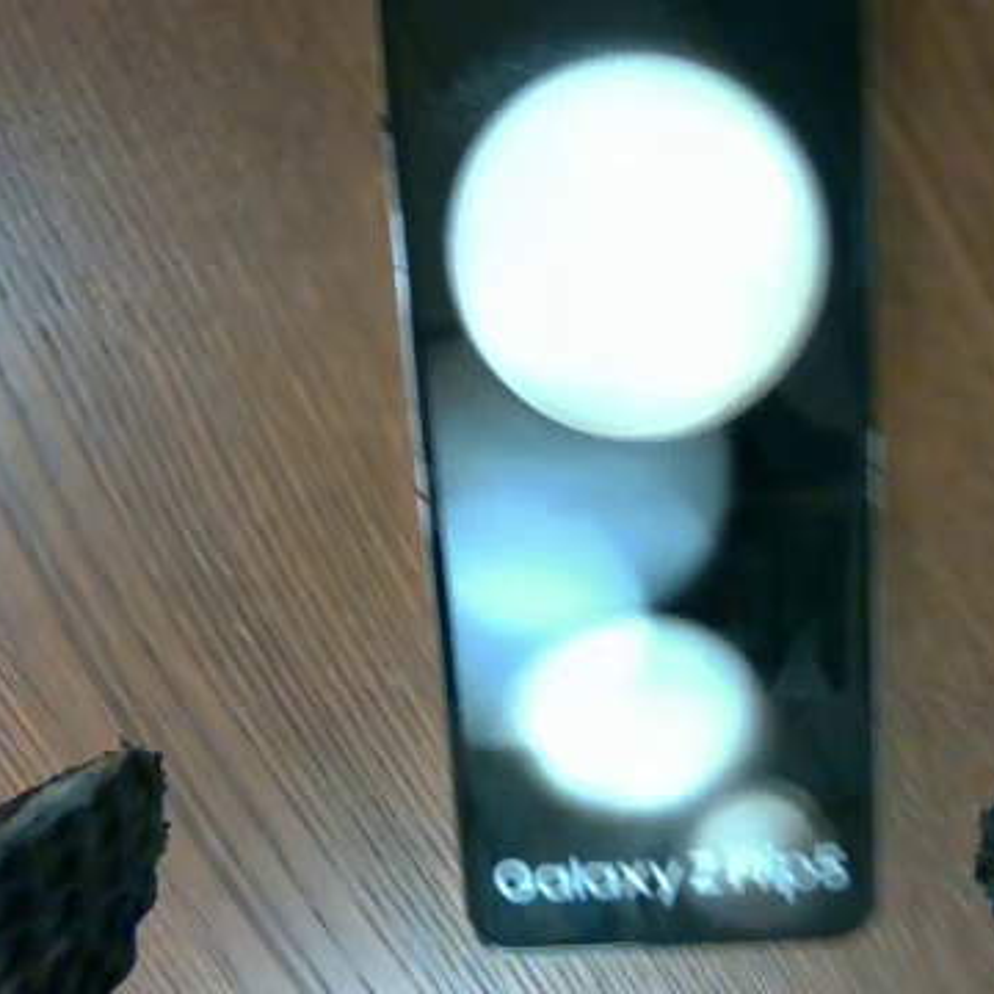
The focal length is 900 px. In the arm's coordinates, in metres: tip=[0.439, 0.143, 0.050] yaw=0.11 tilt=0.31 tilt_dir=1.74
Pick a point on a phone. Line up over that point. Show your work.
Phone: pixel (630, 150)
Going straight down, the gripper lands at: (592, 650)
Gap right in the image: about 0.006 m
Gap up in the image: about 0.081 m
Image right, in the arm's axes = (cos(yaw), sin(yaw)) = (cos(0.11), sin(0.11)) = (0.994, 0.110)
Image up, in the arm's axes = (-sin(yaw), cos(yaw)) = (-0.110, 0.994)
Move = gap right * image right + gap up * image up = 0.006 * (0.994, 0.110) + 0.081 * (-0.110, 0.994) = (-0.003, 0.081) m
Goal = tip + move = (0.439, 0.143) + (-0.003, 0.081) = (0.436, 0.224) m
Length of the move = sqrt((-0.003)^2 + 0.081^2) = 0.081 m
Lined up to begin with (within 0.02 m)? 0.081 >= 0.02, so no
